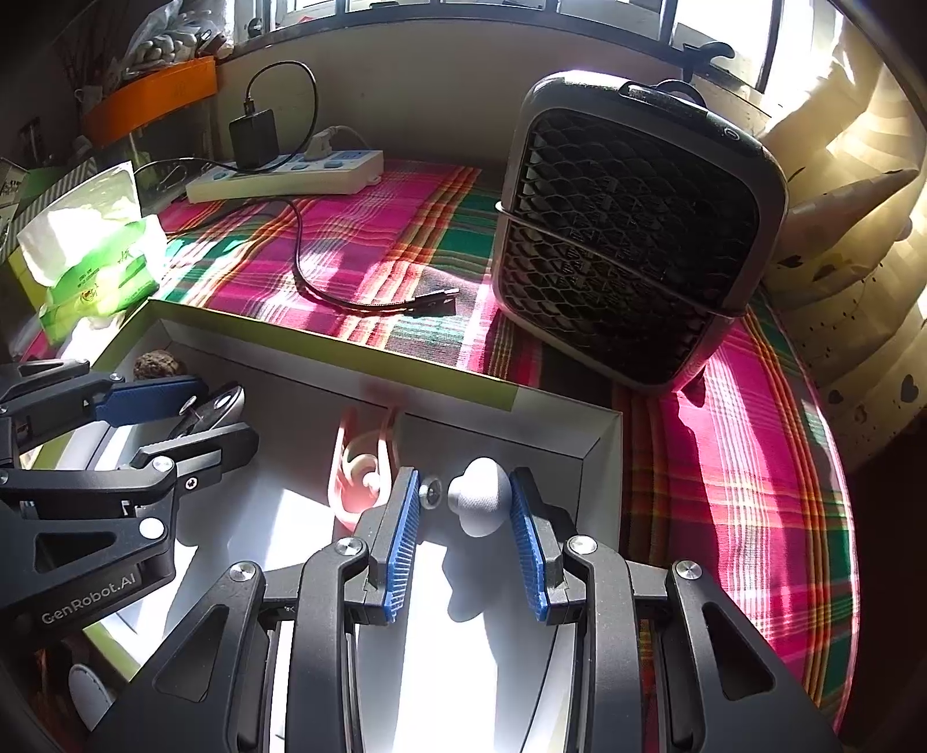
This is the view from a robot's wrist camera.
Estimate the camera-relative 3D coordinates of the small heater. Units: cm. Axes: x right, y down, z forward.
(6.5, -6.3, 10.4)
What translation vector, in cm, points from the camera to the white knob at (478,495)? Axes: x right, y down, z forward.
(0.5, 3.2, 10.4)
